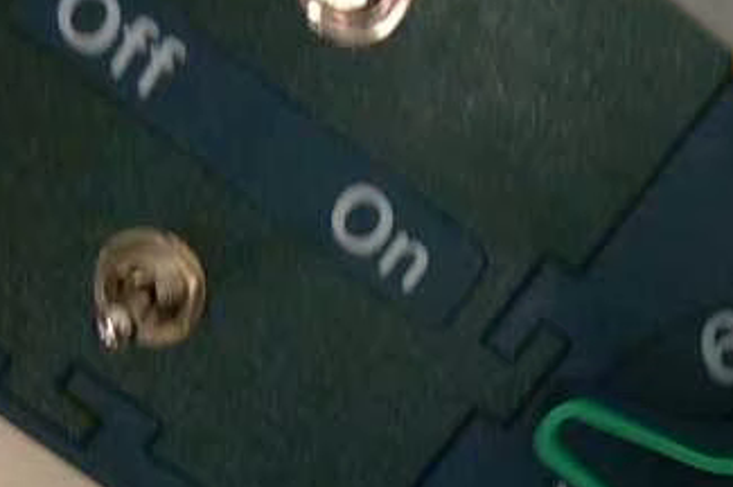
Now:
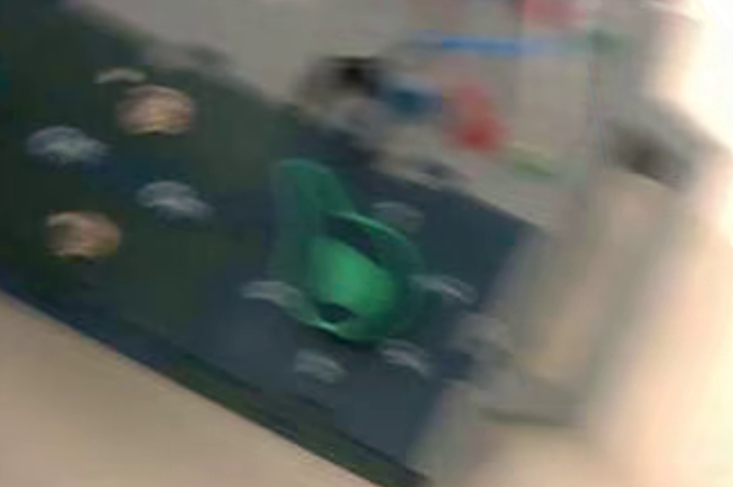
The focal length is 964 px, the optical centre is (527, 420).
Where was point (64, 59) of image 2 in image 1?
out of view
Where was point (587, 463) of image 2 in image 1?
out of view
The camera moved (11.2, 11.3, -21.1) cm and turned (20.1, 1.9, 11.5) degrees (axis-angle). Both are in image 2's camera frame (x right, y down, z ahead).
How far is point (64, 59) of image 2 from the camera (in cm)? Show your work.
In image 1: out of view, so can't triangulate
Depth ≈ 35.6 cm
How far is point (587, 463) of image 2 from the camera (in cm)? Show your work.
In image 1: out of view, so can't triangulate
Depth ≈ 42.3 cm
